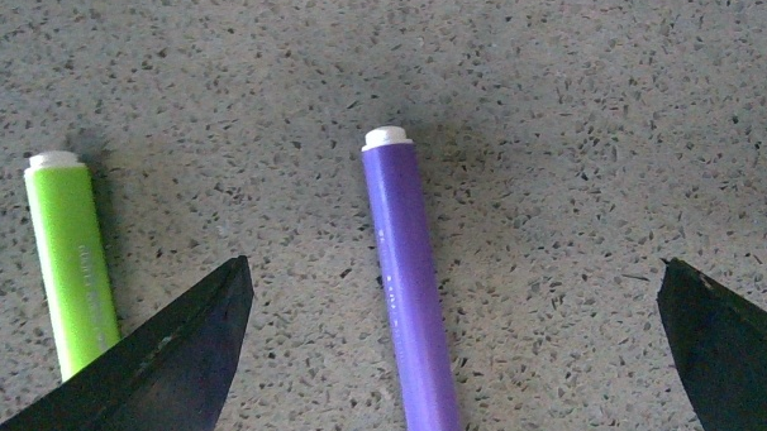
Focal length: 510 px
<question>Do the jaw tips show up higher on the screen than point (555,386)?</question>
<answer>Yes.</answer>
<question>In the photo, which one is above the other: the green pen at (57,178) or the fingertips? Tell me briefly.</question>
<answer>In the photo, the green pen at (57,178) is above the fingertips.</answer>
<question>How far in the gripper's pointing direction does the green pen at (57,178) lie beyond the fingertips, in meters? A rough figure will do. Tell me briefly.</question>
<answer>Approximately 0.05 m.</answer>
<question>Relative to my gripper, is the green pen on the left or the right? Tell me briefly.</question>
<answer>My answer: left.</answer>
